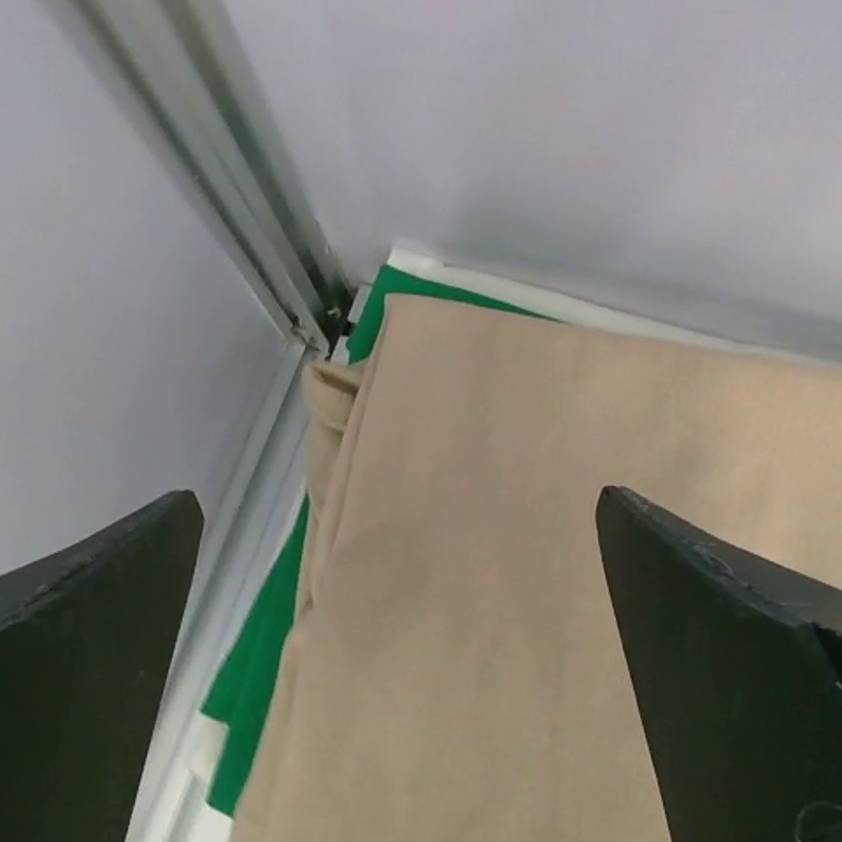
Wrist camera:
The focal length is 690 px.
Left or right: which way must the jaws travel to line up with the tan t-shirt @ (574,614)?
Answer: Right.
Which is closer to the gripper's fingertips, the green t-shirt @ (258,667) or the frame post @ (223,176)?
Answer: The green t-shirt.
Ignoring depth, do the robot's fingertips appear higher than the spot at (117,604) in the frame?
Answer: Yes.
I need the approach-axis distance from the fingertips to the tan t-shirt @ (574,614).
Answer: 1.1 cm.
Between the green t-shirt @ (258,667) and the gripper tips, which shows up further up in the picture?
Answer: The gripper tips.
